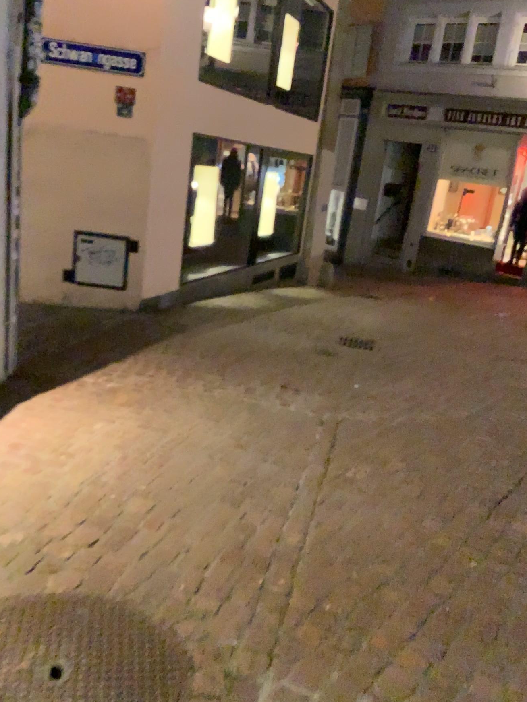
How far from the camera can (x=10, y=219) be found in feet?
12.5

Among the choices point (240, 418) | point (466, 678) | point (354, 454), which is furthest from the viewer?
point (240, 418)

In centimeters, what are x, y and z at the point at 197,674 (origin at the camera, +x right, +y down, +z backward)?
(-18, 91, -183)

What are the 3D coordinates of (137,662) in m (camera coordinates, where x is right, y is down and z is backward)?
(-0.36, 0.89, -1.85)

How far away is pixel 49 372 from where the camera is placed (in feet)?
14.6

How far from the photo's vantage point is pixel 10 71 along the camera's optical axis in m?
3.52

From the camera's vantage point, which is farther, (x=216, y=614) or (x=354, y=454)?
(x=354, y=454)

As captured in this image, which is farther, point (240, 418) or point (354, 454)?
point (240, 418)

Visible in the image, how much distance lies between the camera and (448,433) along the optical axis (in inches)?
161

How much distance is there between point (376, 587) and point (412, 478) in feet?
3.63

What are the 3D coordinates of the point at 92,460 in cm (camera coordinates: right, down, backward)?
(-82, 53, -312)

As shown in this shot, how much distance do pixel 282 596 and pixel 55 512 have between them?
38.7 inches

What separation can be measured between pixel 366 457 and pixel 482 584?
128 centimetres

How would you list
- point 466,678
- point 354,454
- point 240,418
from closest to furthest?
point 466,678
point 354,454
point 240,418

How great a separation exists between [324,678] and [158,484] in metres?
1.33

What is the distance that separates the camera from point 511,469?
11.6 feet

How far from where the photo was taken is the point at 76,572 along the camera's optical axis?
7.28 feet

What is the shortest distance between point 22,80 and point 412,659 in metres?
3.50

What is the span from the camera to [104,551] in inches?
93.0

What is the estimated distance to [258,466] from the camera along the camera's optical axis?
3344mm

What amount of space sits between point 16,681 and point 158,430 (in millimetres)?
1979

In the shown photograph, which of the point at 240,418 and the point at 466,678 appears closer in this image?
the point at 466,678

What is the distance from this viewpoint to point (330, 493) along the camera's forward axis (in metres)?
3.10
